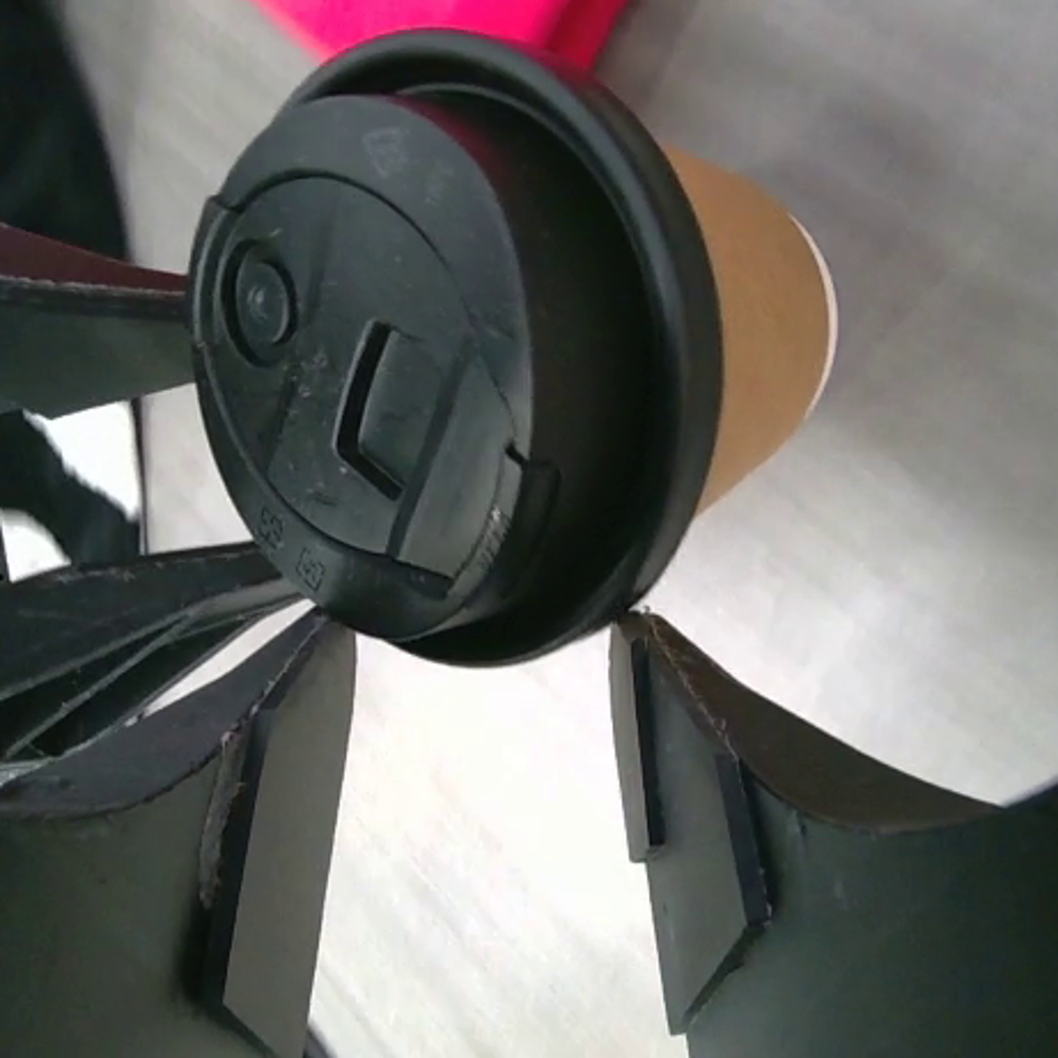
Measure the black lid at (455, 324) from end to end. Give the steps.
Actual size ≈ 8.2 cm
Endpoints: (425, 36), (490, 661)
Apparent size = √((490 - 425)² + (661 - 36)²) = 628 px
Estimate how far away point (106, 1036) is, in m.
0.064
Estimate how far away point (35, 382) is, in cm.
18.6
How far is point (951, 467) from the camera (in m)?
0.173
